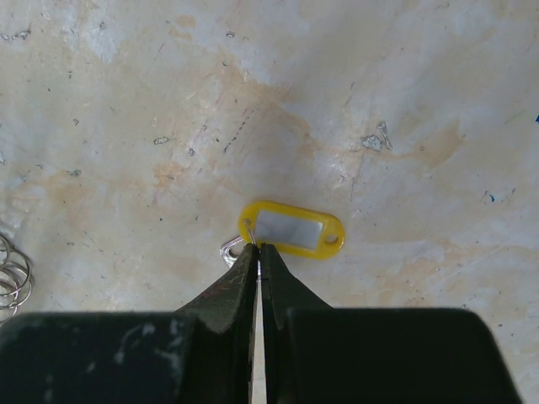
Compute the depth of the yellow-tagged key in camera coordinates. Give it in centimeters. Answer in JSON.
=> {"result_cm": 15.0}
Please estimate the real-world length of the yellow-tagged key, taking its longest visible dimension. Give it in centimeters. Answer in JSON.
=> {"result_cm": 4.9}
